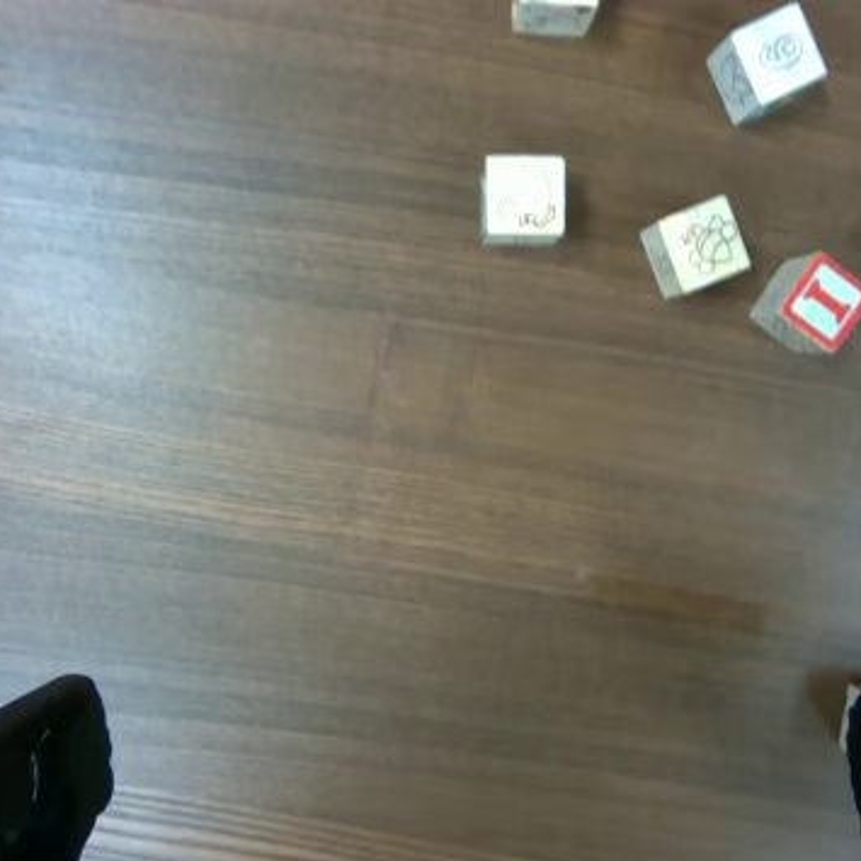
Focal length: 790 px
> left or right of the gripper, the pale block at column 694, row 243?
right
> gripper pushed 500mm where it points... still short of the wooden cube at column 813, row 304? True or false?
false
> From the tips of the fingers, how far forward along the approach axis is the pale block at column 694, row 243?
0.241m
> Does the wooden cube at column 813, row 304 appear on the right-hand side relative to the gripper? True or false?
true
